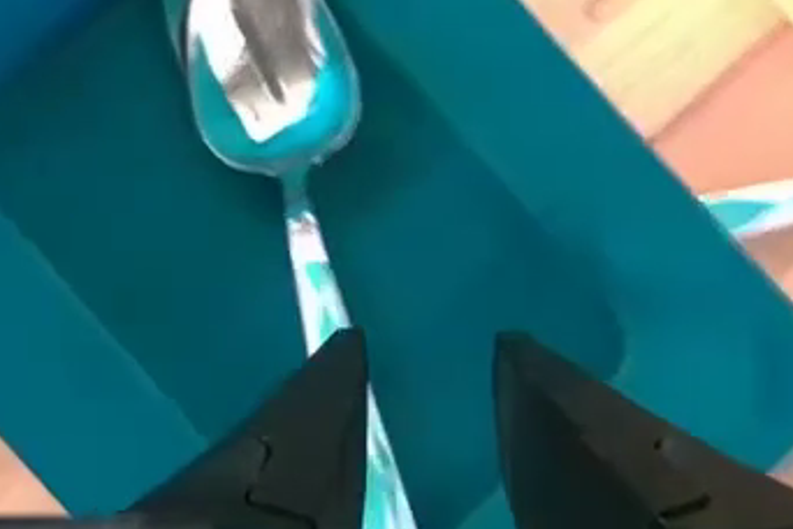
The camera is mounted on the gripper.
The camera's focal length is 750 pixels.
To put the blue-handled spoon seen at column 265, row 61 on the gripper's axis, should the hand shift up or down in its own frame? up
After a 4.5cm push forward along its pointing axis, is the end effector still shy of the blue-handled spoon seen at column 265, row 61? yes
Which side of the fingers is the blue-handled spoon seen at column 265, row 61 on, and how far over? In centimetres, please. left by 3.4cm
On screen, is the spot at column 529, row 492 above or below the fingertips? below
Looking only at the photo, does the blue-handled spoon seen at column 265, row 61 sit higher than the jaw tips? yes
